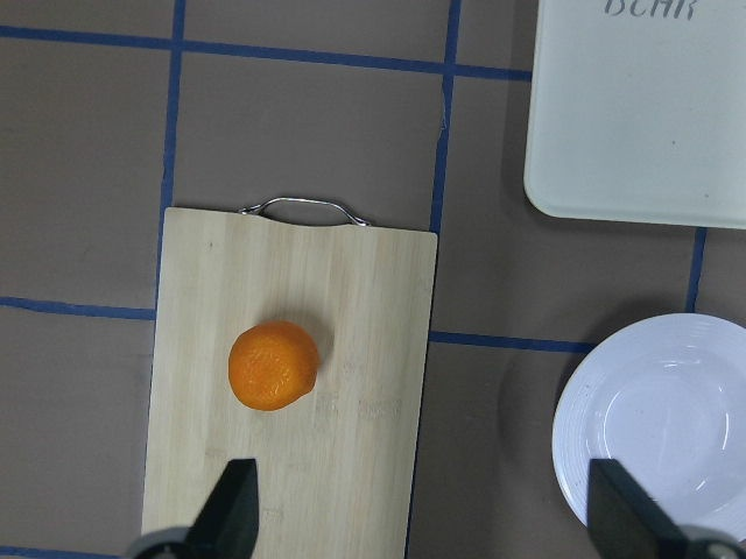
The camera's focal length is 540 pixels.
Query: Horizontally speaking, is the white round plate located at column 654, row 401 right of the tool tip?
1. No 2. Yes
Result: 2
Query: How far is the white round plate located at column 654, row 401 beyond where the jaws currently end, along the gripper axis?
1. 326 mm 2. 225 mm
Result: 1
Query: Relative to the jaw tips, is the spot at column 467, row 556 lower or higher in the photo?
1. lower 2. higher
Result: 1
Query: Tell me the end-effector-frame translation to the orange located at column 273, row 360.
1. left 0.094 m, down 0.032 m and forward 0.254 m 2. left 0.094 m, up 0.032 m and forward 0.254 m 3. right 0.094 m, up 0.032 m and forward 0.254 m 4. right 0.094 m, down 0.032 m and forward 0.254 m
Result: 1
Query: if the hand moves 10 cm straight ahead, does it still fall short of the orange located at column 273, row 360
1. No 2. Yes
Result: 2
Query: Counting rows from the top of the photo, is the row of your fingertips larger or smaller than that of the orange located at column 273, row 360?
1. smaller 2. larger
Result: 2
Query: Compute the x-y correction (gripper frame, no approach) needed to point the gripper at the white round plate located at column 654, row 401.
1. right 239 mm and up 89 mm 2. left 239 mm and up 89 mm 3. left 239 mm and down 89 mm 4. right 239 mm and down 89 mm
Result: 4
